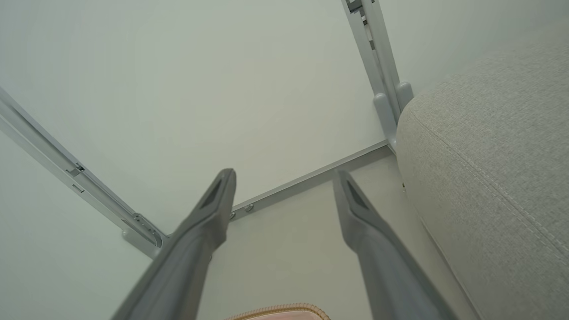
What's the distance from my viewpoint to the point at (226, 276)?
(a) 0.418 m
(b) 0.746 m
(b)
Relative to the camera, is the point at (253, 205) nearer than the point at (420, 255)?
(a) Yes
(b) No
(b)
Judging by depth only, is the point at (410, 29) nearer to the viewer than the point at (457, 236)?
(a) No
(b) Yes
(a)
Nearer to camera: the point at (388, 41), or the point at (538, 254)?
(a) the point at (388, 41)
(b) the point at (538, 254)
(b)
